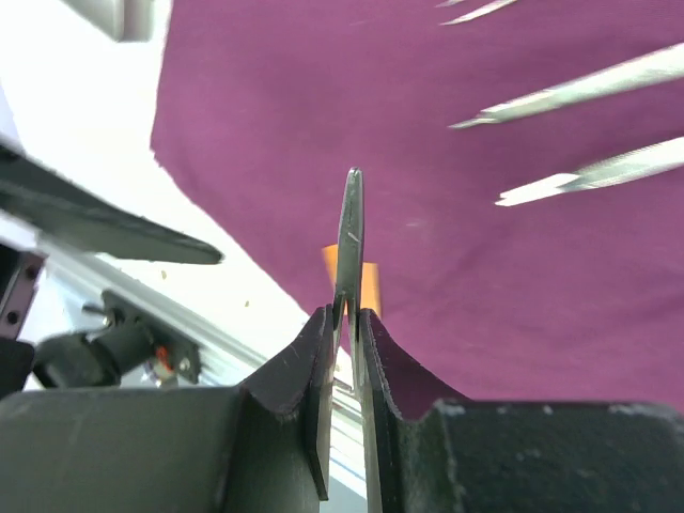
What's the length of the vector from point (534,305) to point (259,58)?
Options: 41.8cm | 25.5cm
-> 25.5cm
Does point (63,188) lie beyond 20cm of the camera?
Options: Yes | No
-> No
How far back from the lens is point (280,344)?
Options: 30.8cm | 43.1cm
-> 43.1cm
